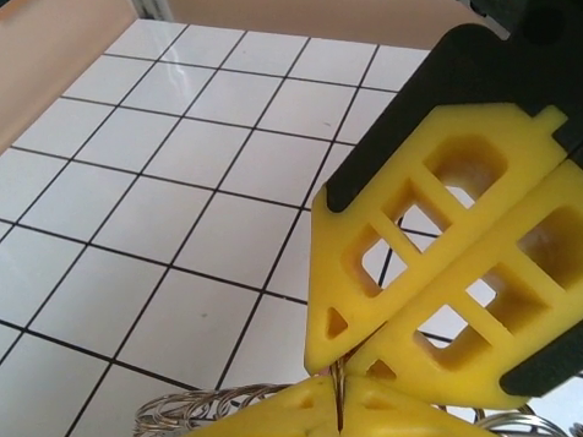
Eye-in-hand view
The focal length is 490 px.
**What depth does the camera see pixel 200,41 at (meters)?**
Approx. 0.723 m

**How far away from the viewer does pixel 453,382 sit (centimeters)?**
Approx. 8.4 cm

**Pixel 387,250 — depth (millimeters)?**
Approx. 448 mm

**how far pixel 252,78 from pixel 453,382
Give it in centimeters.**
Approx. 60.6 cm

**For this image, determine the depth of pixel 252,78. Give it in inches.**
Approx. 25.4 in

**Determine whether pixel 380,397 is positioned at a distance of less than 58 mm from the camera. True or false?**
False

